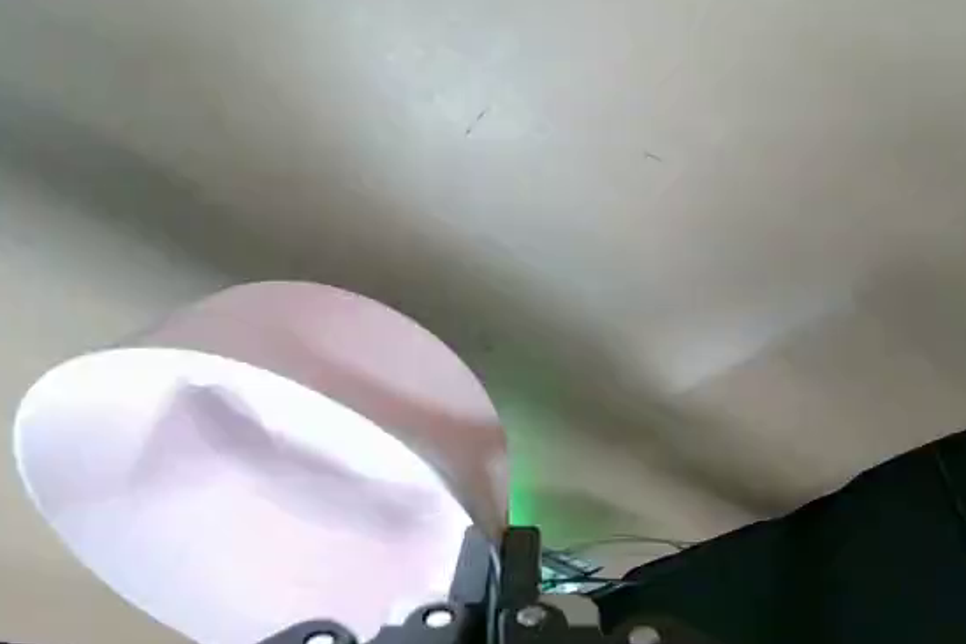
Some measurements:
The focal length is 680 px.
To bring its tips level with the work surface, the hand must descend 11 in.
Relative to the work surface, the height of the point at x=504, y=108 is 0 in.
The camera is 13 in above the work surface.
